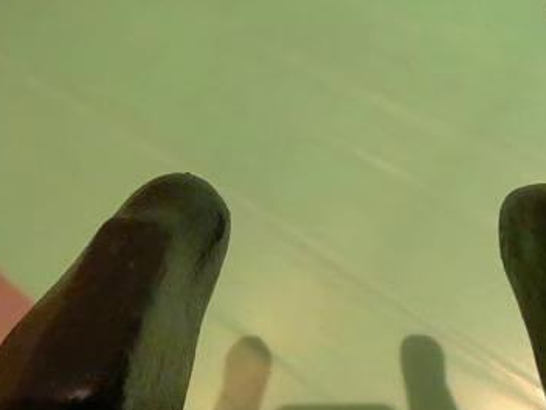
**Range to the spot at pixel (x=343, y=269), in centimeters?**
I'd say 24.5 cm.

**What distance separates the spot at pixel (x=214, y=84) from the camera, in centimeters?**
Its depth is about 30.2 cm.

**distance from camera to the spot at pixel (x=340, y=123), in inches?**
10.9 in from the camera.

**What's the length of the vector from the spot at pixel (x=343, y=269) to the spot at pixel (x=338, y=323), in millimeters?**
My estimate is 21 mm.

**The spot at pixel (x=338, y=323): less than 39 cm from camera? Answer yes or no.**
yes

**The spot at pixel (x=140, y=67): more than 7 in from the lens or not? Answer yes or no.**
yes

